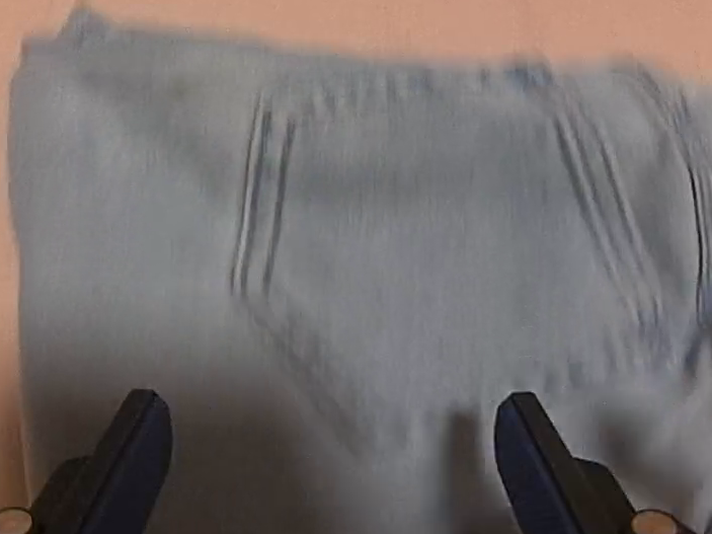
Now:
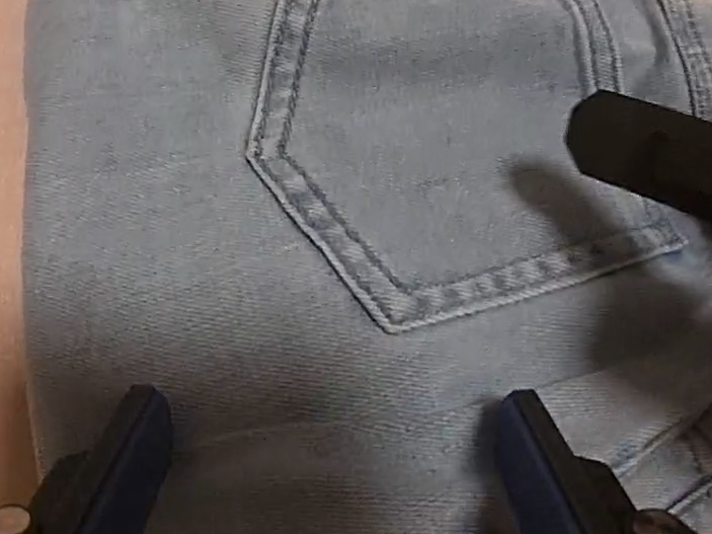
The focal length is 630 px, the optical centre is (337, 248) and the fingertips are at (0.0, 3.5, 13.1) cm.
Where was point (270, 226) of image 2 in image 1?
[257, 355]
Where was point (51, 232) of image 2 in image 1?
[46, 355]
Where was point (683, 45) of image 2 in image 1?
[682, 140]
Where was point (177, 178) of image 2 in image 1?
[165, 307]
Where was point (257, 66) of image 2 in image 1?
[239, 196]
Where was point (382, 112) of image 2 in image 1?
[365, 235]
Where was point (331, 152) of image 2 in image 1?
[316, 277]
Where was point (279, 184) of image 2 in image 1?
[265, 314]
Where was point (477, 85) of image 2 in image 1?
[460, 200]
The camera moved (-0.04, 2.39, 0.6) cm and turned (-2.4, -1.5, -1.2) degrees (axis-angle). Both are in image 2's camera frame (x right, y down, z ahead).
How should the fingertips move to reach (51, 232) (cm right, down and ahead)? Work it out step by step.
In image 1: (46, 355)
Lens distortion: too large to triangulate
Depth ≈ 12.7 cm
Right of the camera ≈ -6.2 cm
Down from the camera ≈ -0.3 cm
From the fingertips = (right, down, depth) − fingertips = (-6.2, -0.3, 12.7) − (0.0, 3.5, 13.1) = (-6.2, -3.8, -0.4) cm
Is that point where the fingertips would close? no
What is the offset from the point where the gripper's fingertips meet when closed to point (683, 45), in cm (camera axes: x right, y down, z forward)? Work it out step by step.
In image 1: (682, 140)
Lens distortion: too large to triangulate
Depth ≈ 14.2 cm
Right of the camera ≈ 9.1 cm
Down from the camera ≈ -5.4 cm
From the fingertips = (right, down, depth) − fingertips = (9.1, -5.4, 14.2) − (0.0, 3.5, 13.1) = (9.1, -8.9, 1.1) cm
Is that point where the fingertips would close? no
